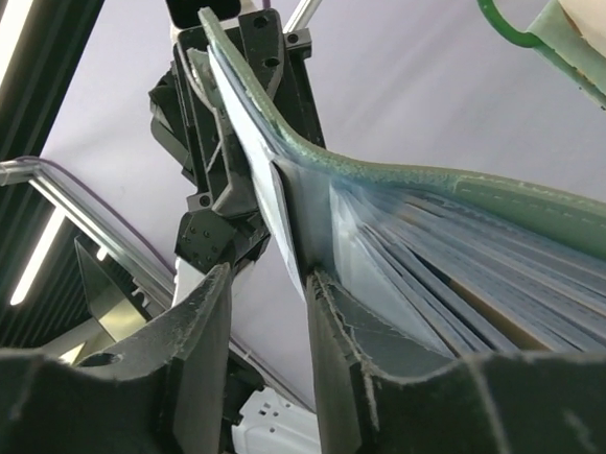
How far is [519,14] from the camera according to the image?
0.585 metres

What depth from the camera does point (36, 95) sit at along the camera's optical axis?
220.9 centimetres

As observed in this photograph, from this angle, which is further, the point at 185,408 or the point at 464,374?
the point at 185,408

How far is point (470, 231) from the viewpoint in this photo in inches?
4.52

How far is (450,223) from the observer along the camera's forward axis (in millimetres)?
116

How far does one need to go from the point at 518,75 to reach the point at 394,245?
579 mm

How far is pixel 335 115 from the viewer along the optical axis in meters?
0.685

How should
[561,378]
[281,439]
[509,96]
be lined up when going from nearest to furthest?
[561,378], [281,439], [509,96]

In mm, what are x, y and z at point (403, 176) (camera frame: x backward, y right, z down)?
(-114, 25, -12)

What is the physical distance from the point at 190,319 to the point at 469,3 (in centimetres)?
63.8

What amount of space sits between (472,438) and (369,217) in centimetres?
9.0

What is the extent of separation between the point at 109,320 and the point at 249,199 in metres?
0.775

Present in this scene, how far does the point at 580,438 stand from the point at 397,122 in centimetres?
66.1

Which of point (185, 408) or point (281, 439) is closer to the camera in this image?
point (185, 408)

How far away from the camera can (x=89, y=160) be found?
0.834 m

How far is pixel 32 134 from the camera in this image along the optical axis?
234.9cm

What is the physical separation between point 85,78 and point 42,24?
61.99 inches

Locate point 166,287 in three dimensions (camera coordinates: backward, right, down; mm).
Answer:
(-820, -252, 112)

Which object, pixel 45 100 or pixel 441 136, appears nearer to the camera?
pixel 441 136

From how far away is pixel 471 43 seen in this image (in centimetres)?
60.8

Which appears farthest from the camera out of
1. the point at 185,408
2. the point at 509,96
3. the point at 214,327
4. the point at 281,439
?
the point at 509,96

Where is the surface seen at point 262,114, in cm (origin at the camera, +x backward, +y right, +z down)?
(-12.5, -1.1, -3.2)

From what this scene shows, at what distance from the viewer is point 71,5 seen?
2.043 metres
